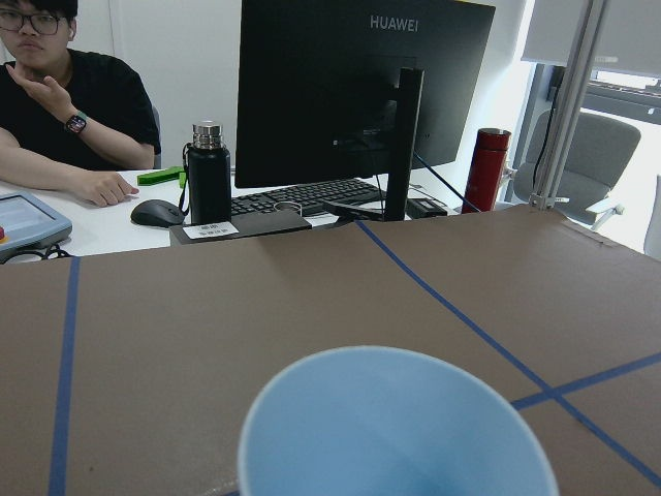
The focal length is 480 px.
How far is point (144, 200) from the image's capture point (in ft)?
3.436

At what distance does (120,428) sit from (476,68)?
872 millimetres

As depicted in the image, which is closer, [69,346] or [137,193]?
[69,346]

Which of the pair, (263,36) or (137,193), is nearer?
(263,36)

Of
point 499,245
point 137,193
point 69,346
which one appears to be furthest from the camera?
point 137,193

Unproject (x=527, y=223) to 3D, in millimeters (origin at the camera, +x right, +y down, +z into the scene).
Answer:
(336, -39, 815)

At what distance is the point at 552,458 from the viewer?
0.370m

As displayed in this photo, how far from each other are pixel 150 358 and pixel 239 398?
3.92 inches

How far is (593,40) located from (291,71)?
0.481 metres

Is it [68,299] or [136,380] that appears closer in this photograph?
[136,380]

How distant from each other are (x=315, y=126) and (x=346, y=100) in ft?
0.229

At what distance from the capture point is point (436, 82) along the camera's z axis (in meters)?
0.889

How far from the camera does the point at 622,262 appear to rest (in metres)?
0.698

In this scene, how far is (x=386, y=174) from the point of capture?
3.053 ft

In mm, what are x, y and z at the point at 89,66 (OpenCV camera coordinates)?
(-640, -477, 1261)

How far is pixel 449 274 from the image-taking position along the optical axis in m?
0.627

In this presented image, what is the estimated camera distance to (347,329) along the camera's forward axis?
1.642 feet

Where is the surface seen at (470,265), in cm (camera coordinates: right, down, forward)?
(19.2, 2.6, 65.6)

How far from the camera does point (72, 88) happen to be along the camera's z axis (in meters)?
1.229

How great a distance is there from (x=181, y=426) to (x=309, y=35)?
22.62 inches

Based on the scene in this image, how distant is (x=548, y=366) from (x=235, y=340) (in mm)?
311

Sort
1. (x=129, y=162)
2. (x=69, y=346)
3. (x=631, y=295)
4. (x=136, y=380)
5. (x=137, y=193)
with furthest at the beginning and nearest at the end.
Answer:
(x=129, y=162), (x=137, y=193), (x=631, y=295), (x=69, y=346), (x=136, y=380)

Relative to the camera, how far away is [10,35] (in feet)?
3.619
